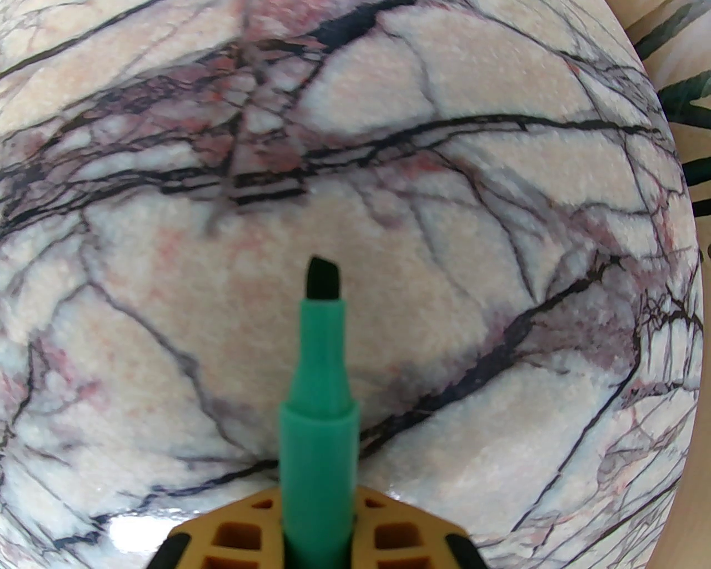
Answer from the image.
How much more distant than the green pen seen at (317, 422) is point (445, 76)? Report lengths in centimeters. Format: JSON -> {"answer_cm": 4.5}
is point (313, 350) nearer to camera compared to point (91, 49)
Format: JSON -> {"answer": true}
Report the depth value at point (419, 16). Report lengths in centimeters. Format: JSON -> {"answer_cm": 10.2}
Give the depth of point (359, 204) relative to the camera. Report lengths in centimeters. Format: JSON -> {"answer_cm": 10.1}
